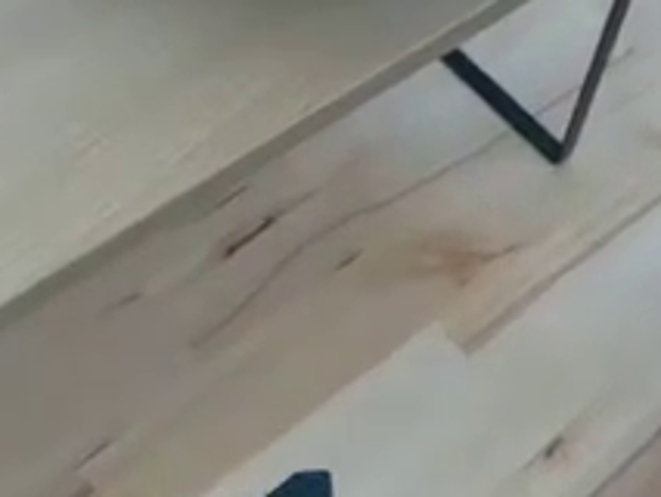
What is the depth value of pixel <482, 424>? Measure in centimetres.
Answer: It's roughly 41.1 centimetres from the lens.
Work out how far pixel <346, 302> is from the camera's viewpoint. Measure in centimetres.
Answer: Its depth is about 43.9 centimetres.
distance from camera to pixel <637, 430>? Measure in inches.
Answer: Somewhere near 16.2 inches.
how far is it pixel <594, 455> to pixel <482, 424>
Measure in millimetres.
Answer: My estimate is 48 millimetres.
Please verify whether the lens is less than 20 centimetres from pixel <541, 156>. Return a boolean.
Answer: false
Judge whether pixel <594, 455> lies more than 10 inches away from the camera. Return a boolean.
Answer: true
